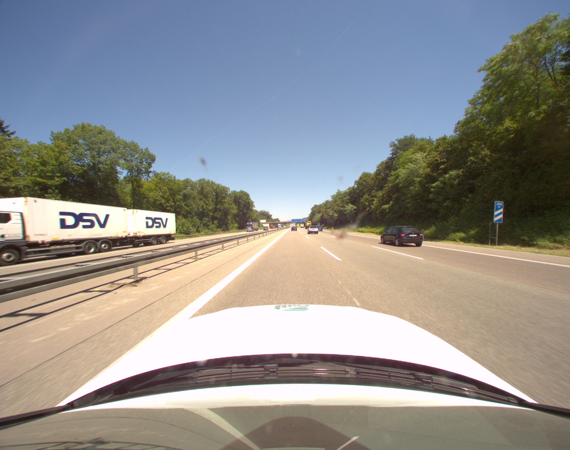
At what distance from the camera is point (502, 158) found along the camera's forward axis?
19065 mm

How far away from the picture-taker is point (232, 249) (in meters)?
14.1

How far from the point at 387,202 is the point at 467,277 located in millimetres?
37989

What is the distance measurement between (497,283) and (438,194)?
2502 cm

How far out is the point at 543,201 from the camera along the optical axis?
1565 centimetres

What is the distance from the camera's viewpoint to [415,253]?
436 inches

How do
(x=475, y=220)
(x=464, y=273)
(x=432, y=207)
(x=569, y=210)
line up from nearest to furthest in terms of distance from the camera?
(x=464, y=273), (x=569, y=210), (x=475, y=220), (x=432, y=207)

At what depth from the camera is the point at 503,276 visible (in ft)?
19.8

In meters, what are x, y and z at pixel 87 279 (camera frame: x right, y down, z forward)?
(-4.19, 1.14, 4.43)

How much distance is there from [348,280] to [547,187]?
19505 millimetres

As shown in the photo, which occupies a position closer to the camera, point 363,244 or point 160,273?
point 160,273

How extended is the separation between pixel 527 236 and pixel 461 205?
9760 millimetres

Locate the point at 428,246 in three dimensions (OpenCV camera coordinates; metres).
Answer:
(9.16, 1.50, 13.99)

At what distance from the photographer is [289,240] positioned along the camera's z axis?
22.2 m

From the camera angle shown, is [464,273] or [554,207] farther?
[554,207]

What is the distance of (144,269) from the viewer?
7923 millimetres

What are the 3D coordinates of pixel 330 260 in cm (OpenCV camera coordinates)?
(181, 157, 935)

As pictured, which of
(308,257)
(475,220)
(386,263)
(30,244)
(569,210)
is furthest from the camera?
(475,220)

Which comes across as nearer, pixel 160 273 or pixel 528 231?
pixel 160 273

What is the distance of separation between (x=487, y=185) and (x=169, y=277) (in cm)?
2590

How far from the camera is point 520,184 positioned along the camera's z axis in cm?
1807

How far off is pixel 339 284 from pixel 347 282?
0.46 meters

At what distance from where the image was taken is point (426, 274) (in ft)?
21.1
